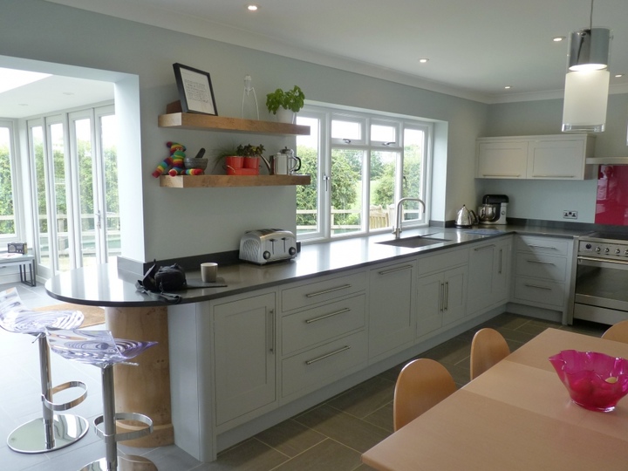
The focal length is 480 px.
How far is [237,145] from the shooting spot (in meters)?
3.22

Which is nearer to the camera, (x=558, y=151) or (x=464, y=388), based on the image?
(x=464, y=388)

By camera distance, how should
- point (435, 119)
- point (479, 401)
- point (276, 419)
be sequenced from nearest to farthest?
point (479, 401) → point (276, 419) → point (435, 119)

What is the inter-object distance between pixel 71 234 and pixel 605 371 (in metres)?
5.44

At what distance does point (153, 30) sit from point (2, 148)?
486cm

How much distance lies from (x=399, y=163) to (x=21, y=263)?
15.9ft

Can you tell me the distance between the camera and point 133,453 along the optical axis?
2.54 meters

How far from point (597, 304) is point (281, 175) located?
11.0 feet

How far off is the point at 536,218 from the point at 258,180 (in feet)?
12.6

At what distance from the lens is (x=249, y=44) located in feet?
10.5

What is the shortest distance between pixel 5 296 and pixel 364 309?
2.16 metres

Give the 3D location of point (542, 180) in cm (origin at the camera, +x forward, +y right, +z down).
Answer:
(550, 259, -62)

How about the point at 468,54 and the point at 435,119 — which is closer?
the point at 468,54

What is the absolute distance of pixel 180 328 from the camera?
2504 mm

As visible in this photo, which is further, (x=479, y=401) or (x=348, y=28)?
(x=348, y=28)

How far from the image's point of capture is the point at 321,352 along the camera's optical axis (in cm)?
303

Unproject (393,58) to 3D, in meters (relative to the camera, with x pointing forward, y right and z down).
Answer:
(3.84, 0.63, -1.41)

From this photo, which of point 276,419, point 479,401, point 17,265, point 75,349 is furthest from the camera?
point 17,265

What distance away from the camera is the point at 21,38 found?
2.29m

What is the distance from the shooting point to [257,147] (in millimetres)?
3189

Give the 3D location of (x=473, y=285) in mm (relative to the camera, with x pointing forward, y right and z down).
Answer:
(4531, 1492, 470)

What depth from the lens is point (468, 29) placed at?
10.1 feet

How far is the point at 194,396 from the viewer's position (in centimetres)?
245
